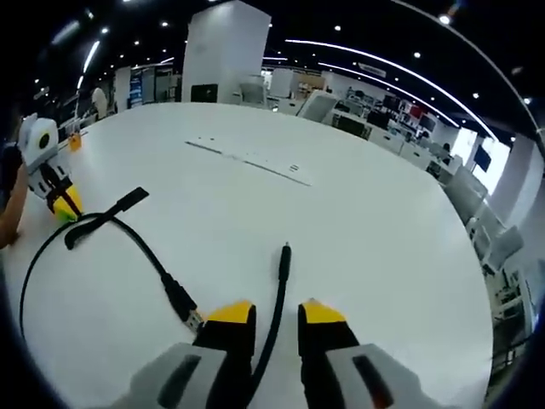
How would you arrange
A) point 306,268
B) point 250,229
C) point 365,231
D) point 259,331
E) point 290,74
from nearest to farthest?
point 259,331, point 306,268, point 250,229, point 365,231, point 290,74

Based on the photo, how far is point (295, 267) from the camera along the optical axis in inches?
6.10

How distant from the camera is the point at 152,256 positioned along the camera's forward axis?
0.431 ft

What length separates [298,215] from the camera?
0.688 ft

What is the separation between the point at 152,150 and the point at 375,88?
661.7 centimetres

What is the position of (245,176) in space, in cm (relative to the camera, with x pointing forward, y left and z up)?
(26.0, 4.4, 5.7)

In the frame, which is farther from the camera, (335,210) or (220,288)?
(335,210)

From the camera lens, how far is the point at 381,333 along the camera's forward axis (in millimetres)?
108

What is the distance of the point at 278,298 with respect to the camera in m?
0.128

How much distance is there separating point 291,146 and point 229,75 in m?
2.640

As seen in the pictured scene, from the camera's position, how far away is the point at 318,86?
87.42 inches

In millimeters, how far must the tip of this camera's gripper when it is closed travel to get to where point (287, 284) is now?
14

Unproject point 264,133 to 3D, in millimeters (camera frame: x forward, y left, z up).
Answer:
(449, 29, 221)

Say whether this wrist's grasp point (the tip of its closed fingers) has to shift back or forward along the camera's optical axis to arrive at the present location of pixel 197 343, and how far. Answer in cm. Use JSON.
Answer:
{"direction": "back", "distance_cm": 6.9}

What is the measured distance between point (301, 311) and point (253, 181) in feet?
0.644

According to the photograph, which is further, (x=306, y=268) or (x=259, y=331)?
(x=306, y=268)

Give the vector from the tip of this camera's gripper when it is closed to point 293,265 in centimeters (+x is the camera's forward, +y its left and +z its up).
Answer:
(2.8, -0.5, 1.0)

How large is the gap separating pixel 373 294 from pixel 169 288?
0.178 meters

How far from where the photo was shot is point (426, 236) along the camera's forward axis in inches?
8.66

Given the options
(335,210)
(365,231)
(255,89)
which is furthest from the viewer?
(255,89)

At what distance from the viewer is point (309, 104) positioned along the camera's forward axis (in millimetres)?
787

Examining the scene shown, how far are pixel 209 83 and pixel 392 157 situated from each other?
2.722 m

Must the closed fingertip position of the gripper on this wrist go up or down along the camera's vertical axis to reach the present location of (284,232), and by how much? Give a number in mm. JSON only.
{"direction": "up", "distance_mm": 38}

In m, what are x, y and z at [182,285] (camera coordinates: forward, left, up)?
(0.123, 0.075, -0.056)

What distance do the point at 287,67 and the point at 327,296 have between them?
6.724 m

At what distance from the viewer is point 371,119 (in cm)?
175.3

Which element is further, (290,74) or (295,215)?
(290,74)
